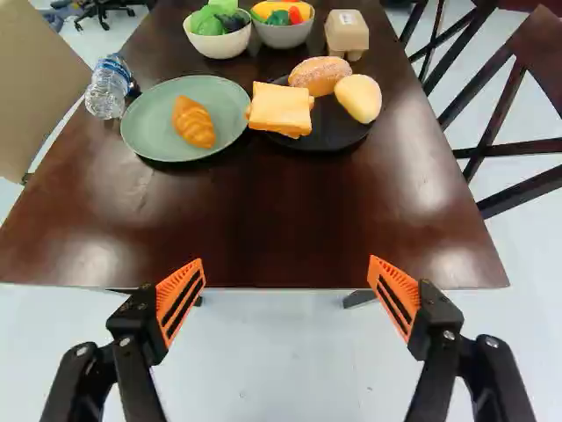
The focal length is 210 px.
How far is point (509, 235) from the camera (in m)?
1.085
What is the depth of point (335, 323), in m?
0.895
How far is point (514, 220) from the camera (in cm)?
112.7
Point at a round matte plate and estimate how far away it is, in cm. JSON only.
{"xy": [336, 131], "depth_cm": 40.9}
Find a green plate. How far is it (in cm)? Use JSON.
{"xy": [149, 134], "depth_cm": 41.1}
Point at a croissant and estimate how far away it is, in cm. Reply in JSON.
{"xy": [191, 122], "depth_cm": 37.5}
